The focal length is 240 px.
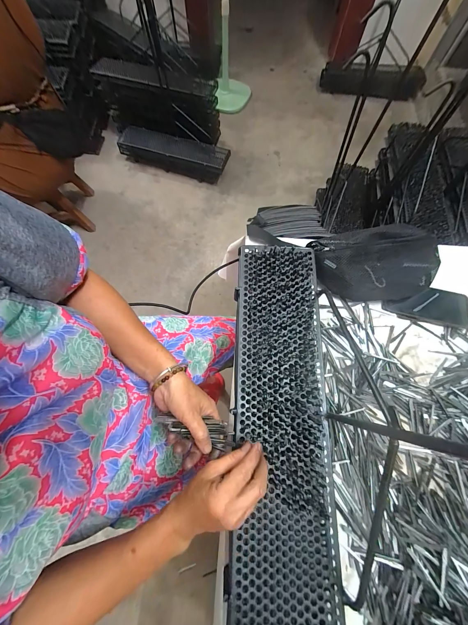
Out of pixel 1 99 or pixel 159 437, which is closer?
pixel 159 437

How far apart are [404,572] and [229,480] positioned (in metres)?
0.323

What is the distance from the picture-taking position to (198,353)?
52.7cm

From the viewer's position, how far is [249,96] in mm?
1622

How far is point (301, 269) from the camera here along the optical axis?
0.455m

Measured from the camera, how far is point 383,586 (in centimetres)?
35.9

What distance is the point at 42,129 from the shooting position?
82.3cm

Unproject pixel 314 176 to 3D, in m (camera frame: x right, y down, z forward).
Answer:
(0.477, -0.804, 1.414)

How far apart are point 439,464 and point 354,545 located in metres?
0.203

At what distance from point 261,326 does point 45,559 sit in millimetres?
361

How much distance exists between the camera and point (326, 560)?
1.060ft

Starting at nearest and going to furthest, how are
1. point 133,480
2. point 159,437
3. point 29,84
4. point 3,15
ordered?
point 133,480 → point 159,437 → point 3,15 → point 29,84

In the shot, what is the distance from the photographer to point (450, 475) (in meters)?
0.410

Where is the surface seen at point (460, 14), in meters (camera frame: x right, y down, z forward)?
(1.473, -1.935, 1.557)

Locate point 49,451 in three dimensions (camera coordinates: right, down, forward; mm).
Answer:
(-180, 135, 233)

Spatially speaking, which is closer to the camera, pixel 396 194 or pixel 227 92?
pixel 396 194

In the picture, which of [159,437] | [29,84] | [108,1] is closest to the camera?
[159,437]

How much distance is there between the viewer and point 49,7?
116.0cm

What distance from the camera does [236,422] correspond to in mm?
371

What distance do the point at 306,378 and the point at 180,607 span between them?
993 millimetres

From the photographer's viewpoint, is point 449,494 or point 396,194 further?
point 396,194

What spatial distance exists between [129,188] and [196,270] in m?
0.634

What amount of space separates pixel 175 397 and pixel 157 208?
1.236m
